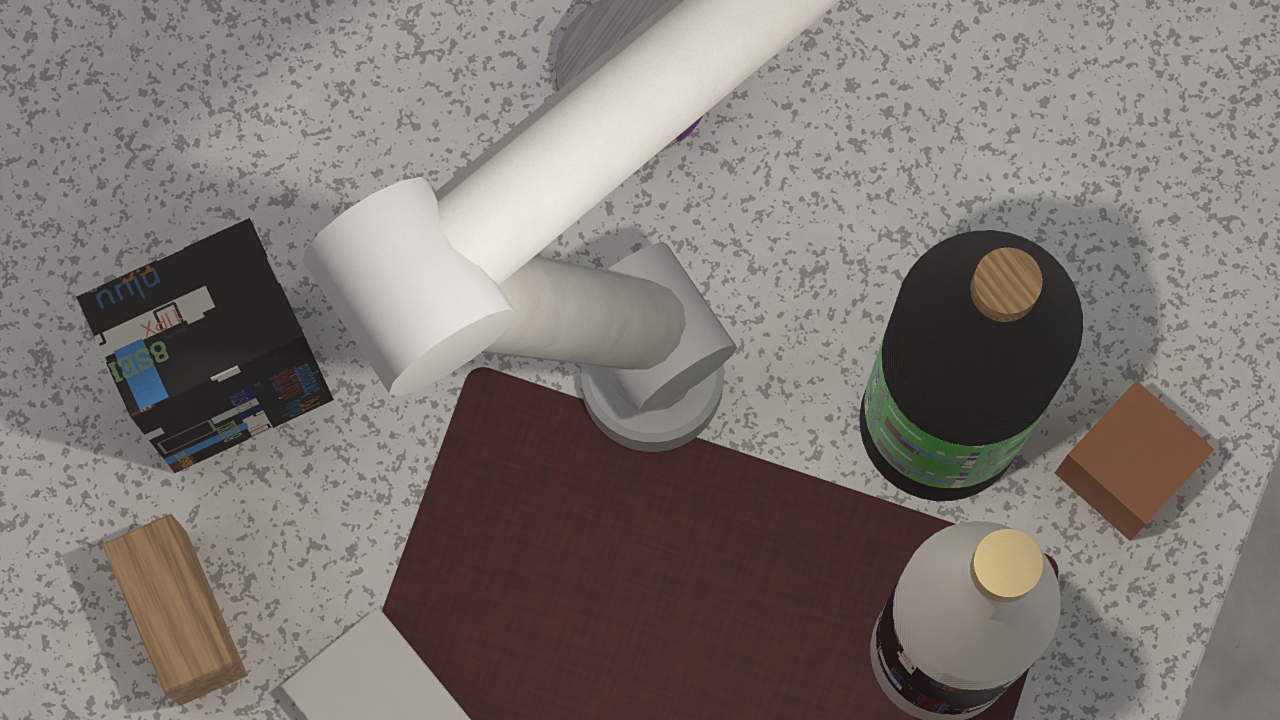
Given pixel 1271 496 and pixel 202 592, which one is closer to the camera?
pixel 202 592

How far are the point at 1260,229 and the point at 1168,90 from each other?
92 millimetres

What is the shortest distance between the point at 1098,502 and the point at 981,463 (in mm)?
111

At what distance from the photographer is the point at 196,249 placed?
1545mm

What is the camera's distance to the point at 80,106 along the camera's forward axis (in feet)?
5.648

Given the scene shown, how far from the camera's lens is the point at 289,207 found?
1.709 metres

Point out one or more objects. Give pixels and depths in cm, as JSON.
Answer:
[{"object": "box", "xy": [205, 347], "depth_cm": 153.5}, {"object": "bottle", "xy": [965, 621], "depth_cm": 142.9}]

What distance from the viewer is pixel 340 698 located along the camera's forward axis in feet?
5.340

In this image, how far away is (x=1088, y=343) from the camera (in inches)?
66.66

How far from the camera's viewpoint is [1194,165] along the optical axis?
1.715 meters

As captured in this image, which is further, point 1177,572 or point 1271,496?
point 1271,496

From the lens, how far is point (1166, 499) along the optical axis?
162.0 cm

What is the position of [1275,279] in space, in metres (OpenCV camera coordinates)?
(0.345, -0.044, 1.701)

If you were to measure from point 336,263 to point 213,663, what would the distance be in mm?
459

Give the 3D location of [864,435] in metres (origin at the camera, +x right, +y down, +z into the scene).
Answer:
(0.119, 0.040, 1.666)

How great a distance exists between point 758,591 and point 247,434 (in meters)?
0.284

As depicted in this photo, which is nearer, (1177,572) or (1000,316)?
(1000,316)

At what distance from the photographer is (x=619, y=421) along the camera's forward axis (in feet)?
5.402
